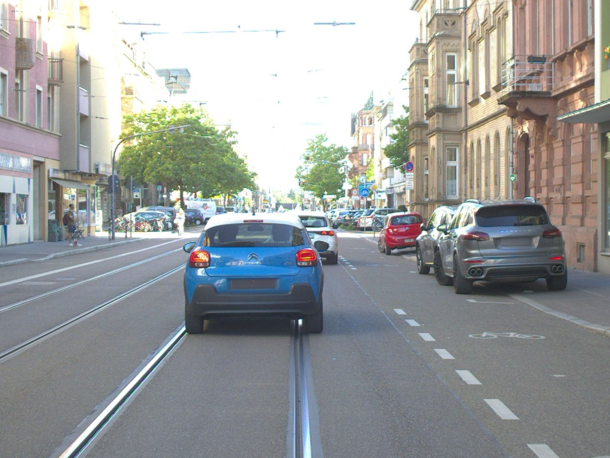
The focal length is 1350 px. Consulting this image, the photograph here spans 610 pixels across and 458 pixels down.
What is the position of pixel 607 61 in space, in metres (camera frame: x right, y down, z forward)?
(6.79, -3.74, 30.29)

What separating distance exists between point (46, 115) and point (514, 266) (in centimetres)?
3729

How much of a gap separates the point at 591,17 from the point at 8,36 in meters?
25.8

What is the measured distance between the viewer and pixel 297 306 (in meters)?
15.6

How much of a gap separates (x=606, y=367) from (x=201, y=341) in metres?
4.83

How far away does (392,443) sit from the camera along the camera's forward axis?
892 cm

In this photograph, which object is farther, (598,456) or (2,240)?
(2,240)

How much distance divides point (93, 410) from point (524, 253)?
14432mm

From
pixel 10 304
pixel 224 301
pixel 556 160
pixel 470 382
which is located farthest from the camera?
pixel 556 160

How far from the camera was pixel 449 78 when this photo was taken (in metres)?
53.9

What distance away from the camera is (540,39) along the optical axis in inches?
1535

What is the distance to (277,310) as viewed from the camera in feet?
51.2

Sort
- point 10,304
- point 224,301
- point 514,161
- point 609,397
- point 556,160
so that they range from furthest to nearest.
point 514,161 > point 556,160 > point 10,304 > point 224,301 > point 609,397

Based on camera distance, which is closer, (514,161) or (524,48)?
(524,48)

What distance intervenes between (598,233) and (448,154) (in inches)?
928

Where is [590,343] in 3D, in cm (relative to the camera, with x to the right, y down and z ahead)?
(331, 132, 1566)

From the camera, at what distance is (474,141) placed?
53817 mm

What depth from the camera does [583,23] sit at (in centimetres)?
3379

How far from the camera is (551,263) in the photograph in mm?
23590

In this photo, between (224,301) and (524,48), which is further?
(524,48)

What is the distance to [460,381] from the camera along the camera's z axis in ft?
39.5

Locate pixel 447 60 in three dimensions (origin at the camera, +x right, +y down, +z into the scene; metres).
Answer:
(5.77, -6.77, 54.53)

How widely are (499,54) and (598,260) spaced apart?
729 inches
